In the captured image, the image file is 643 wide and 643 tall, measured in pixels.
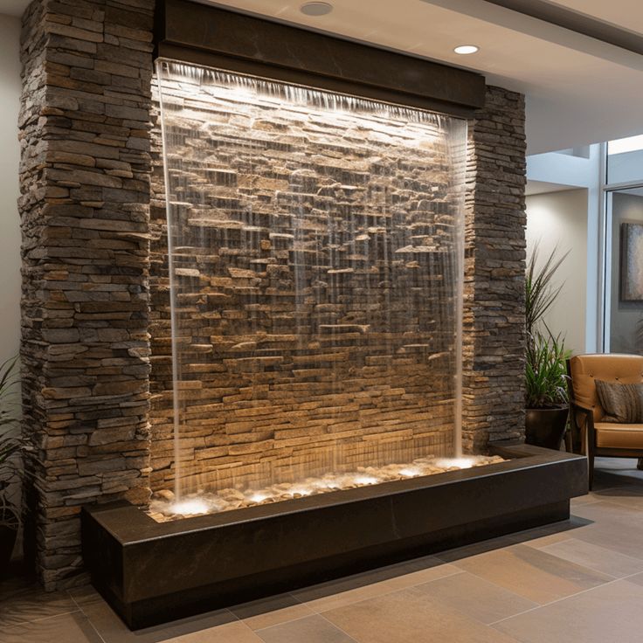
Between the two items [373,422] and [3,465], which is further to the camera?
[373,422]

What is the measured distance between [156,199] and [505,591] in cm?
251

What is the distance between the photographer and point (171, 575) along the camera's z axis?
275cm

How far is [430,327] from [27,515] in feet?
8.43

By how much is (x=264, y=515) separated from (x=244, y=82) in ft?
7.30

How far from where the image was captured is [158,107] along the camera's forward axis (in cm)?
349

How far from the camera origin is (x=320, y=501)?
323cm

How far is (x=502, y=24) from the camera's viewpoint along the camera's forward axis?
3.55m

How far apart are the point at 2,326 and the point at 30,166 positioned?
2.63ft

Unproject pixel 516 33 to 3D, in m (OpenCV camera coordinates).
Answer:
(1.02, -1.50, 3.64)

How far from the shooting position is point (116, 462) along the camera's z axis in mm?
3189

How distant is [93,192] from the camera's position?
311 centimetres

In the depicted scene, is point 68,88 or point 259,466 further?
point 259,466

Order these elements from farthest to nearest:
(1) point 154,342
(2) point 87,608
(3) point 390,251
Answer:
(3) point 390,251, (1) point 154,342, (2) point 87,608

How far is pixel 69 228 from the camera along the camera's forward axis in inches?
120

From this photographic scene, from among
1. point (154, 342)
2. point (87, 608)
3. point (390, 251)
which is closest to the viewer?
point (87, 608)

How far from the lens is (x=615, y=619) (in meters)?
2.88

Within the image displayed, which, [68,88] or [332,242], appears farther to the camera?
[332,242]

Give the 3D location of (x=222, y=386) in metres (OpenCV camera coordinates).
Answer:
(-0.53, 0.35, 3.74)

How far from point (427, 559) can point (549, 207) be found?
5858mm

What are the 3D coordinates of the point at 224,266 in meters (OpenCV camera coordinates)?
(-0.52, -0.29, 3.72)

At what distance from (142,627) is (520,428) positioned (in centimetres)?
292

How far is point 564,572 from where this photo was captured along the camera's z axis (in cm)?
337
